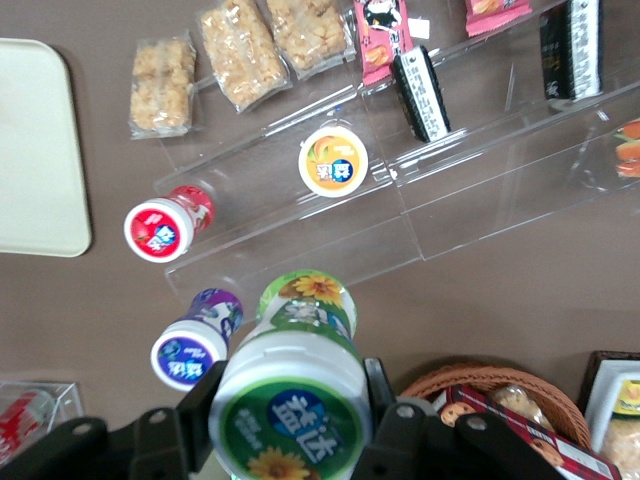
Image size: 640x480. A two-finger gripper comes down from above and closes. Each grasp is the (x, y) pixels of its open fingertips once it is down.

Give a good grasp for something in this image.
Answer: [[293, 142], [375, 174]]

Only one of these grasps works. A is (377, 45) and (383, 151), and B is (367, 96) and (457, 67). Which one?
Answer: B

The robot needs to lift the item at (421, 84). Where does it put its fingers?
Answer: [[389, 111], [446, 87]]

